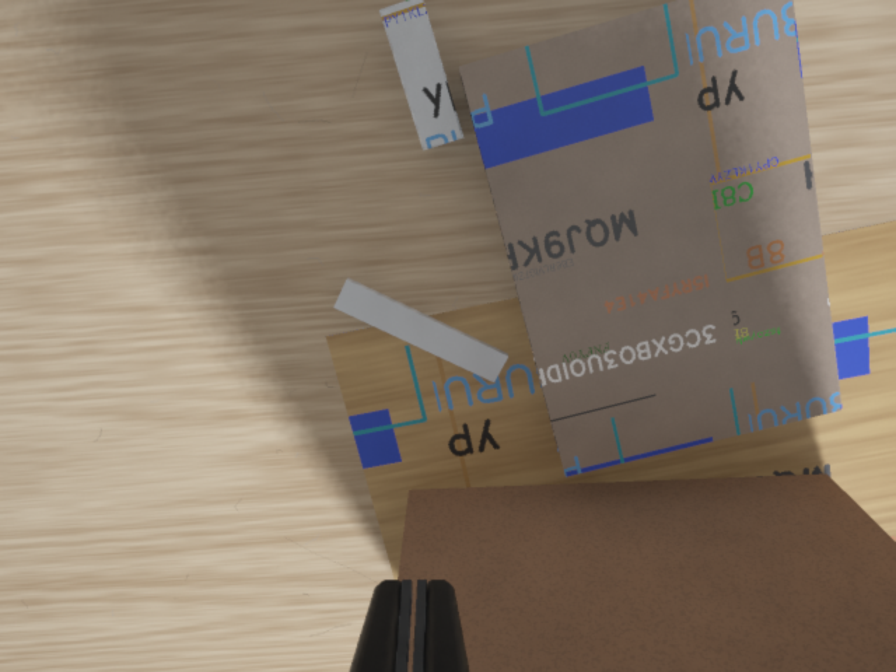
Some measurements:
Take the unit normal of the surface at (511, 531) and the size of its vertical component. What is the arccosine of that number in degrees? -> 90°
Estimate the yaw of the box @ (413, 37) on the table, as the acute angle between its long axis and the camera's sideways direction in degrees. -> 73°
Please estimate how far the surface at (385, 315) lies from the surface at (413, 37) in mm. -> 115mm
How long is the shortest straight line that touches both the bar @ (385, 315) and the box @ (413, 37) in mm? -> 65mm
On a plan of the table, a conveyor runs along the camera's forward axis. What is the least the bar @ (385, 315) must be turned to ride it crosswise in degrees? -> 26°
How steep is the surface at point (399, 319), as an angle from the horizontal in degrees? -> 0°
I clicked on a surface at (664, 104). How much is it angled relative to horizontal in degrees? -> 0°
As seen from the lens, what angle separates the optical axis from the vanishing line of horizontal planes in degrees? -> 72°
